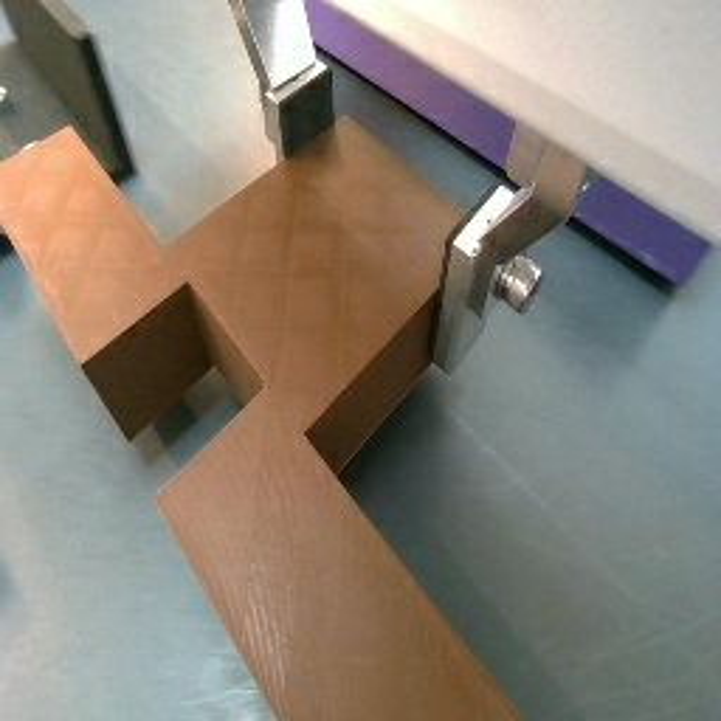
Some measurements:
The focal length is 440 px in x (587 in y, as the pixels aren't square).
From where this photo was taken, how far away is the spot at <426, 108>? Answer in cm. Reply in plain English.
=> Measured from the camera, the spot at <426, 108> is 21.9 cm away.
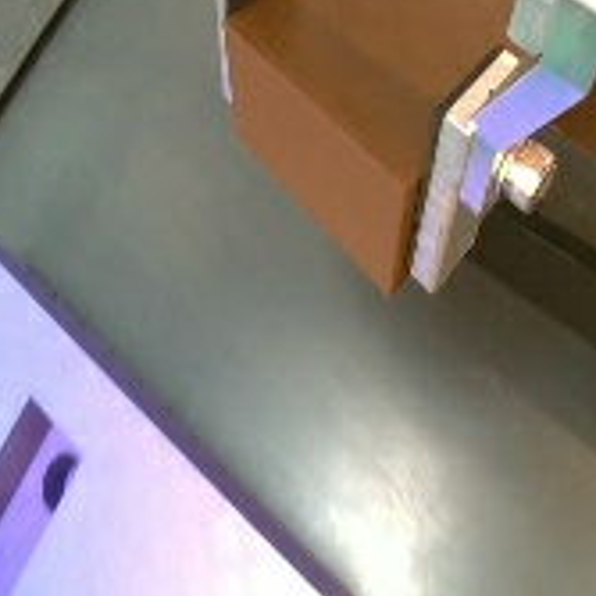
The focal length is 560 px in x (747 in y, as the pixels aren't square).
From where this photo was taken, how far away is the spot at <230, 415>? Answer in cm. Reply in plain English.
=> Measured from the camera, the spot at <230, 415> is 26.0 cm away.
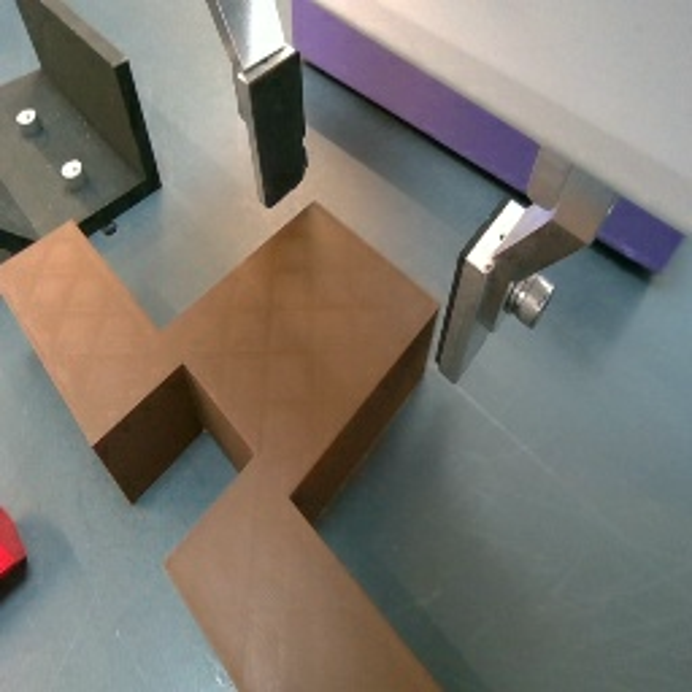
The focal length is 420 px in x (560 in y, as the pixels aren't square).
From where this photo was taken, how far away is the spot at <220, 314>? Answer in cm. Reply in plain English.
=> Measured from the camera, the spot at <220, 314> is 13.7 cm away.
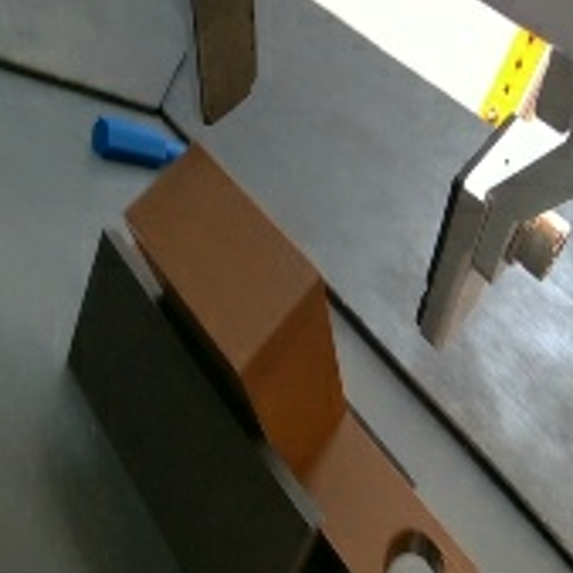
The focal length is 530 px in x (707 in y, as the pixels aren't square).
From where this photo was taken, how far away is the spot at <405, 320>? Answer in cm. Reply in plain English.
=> Measured from the camera, the spot at <405, 320> is 39.7 cm away.
